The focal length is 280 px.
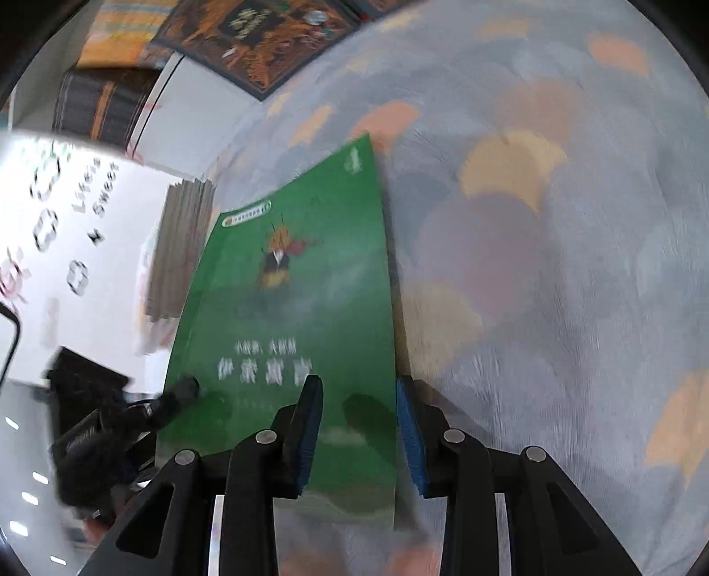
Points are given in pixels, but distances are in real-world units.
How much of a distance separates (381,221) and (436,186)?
0.122ft

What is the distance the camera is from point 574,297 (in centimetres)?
8.7

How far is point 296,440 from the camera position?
0.240 feet

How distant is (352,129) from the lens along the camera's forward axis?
19.5 cm

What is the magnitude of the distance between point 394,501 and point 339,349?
8.9 centimetres

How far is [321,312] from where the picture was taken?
0.524ft

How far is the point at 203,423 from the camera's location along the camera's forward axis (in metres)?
0.144

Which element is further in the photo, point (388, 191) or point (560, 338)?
point (388, 191)

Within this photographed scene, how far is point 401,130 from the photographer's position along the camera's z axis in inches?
6.43

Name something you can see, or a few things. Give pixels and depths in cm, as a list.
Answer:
- green cover (300, 310): 17.0 cm

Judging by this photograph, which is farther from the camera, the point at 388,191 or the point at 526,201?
the point at 388,191

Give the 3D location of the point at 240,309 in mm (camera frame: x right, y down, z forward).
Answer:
(-87, 16, 197)

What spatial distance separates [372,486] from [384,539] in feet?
0.139

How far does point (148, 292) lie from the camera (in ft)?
0.798

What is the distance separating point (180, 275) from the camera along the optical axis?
281mm

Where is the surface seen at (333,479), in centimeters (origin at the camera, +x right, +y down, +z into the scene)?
(-1.1, 10.3, 12.2)

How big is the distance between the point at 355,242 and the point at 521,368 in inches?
4.35

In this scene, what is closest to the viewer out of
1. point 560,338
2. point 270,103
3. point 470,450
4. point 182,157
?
point 470,450
